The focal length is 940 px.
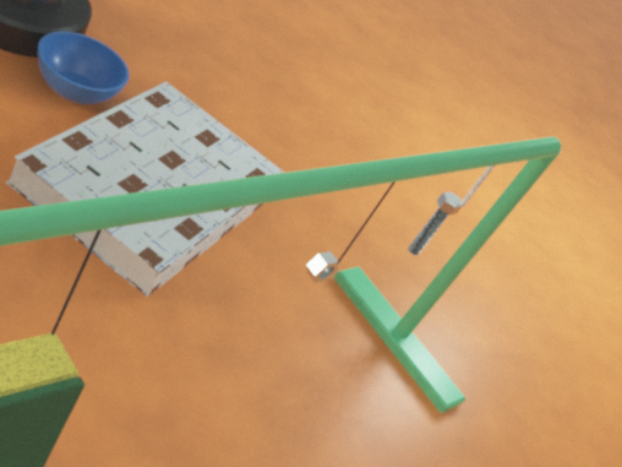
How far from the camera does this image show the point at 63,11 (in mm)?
915

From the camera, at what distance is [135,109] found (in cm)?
86.6

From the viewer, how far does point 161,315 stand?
735 millimetres

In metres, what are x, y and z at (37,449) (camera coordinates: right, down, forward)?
(-0.146, 0.115, 0.493)

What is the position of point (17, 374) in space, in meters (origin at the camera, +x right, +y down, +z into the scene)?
(-0.144, 0.069, 0.454)

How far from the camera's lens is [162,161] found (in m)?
0.829

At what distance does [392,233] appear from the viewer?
3.192ft

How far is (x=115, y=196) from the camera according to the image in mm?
431

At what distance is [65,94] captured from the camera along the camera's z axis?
0.856m

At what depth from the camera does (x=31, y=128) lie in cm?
82.4

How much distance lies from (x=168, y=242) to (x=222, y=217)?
0.071m

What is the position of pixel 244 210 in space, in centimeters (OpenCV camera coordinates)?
(-6.0, -2.1, 84.5)

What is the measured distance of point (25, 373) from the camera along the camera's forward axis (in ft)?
1.498
